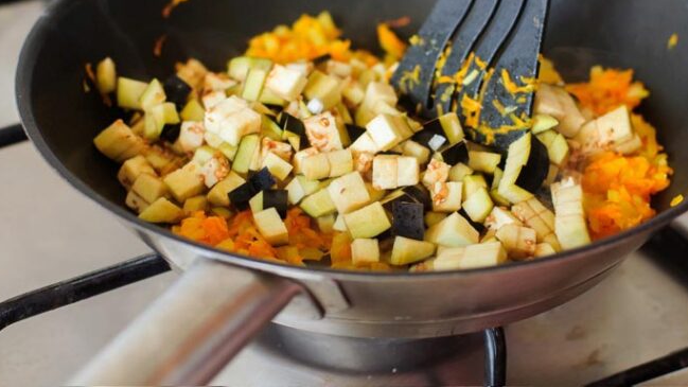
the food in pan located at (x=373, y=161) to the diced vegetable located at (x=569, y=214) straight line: 77 millimeters
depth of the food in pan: 526 millimeters
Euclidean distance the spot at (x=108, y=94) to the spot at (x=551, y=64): 193 millimeters
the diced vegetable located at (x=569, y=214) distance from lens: 508 millimeters
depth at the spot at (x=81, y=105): 548 millimeters
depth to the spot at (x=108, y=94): 569 millimeters
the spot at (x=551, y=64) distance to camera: 608 millimeters
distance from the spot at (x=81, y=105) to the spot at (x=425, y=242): 151 millimeters
